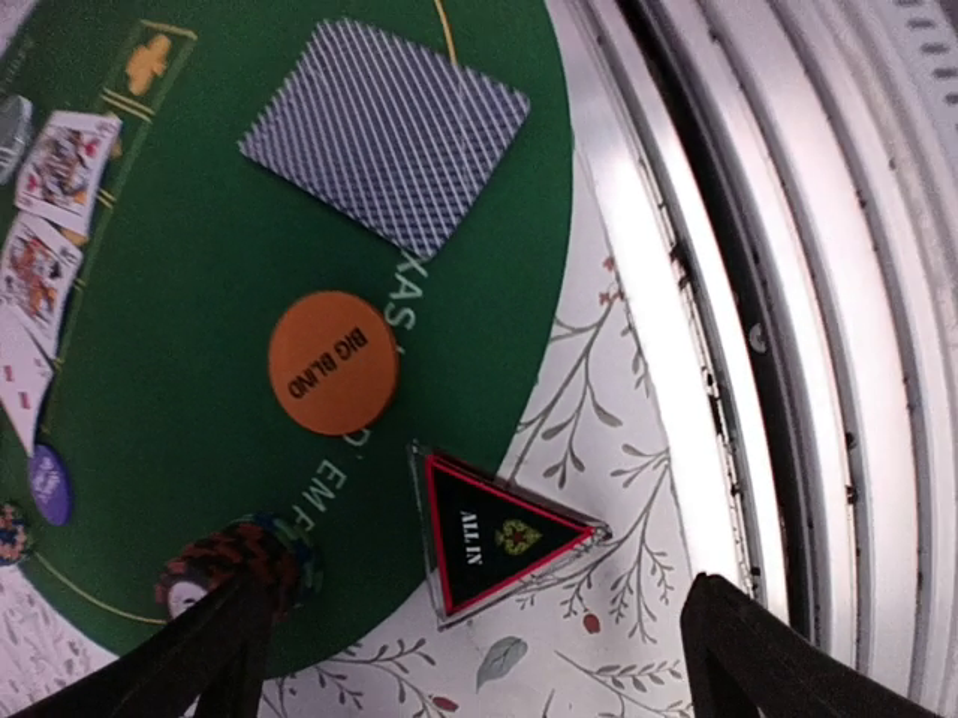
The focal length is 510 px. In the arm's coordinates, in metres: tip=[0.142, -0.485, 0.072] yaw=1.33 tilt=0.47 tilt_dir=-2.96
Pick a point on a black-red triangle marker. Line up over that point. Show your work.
Black-red triangle marker: pixel (494, 537)
Spot straight below the gripper: (518, 513)
Gap right in the image ≈ -0.008 m
Gap up in the image ≈ -0.009 m
Image right, in the arm's axes = (cos(yaw), sin(yaw)) = (cos(1.33), sin(1.33)) = (0.238, 0.971)
Image up, in the arm's axes = (-sin(yaw), cos(yaw)) = (-0.971, 0.238)
Move = gap right × image right + gap up × image up = -0.008 × (0.238, 0.971) + (-0.009) × (-0.971, 0.238) = (0.007, -0.010) m
Target = tip + move = (0.142, -0.485) + (0.007, -0.010) = (0.149, -0.495) m
Distance to move = √(0.007² + (-0.010)²) = 0.012 m
Lined up to begin with (within 0.02 m)? 0.012 < 0.02, so yes
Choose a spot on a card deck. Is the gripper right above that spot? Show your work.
Card deck: pixel (57, 183)
Spot straight below the gripper: (518, 513)
Gap right in the image ≈ -0.245 m
Gap up in the image ≈ 0.143 m
Image right, in the arm's axes = (cos(yaw), sin(yaw)) = (cos(1.33), sin(1.33)) = (0.238, 0.971)
Image up, in the arm's axes = (-sin(yaw), cos(yaw)) = (-0.971, 0.238)
Move = gap right × image right + gap up × image up = -0.245 × (0.238, 0.971) + 0.143 × (-0.971, 0.238) = (-0.197, -0.204) m
Target = tip + move = (0.142, -0.485) + (-0.197, -0.204) = (-0.055, -0.689) m
Distance to move = √((-0.197)² + (-0.204)²) = 0.284 m
Lined up (within 0.02 m)? 0.284 ≥ 0.02, so no
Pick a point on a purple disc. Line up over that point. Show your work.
Purple disc: pixel (48, 471)
Spot straight below the gripper: (518, 513)
Gap right in the image ≈ -0.255 m
Gap up in the image ≈ -0.015 m (measured parallel to the ground, though from here the point appears above the landing spot)
Image right, in the arm's axes = (cos(yaw), sin(yaw)) = (cos(1.33), sin(1.33)) = (0.238, 0.971)
Image up, in the arm's axes = (-sin(yaw), cos(yaw)) = (-0.971, 0.238)
Move = gap right × image right + gap up × image up = -0.255 × (0.238, 0.971) + (-0.015) × (-0.971, 0.238) = (-0.046, -0.251) m
Target = tip + move = (0.142, -0.485) + (-0.046, -0.251) = (0.096, -0.736) m
Distance to move = √((-0.046)² + (-0.251)²) = 0.255 m
Lined up to begin with (within 0.02 m)? 0.255 ≥ 0.02, so no
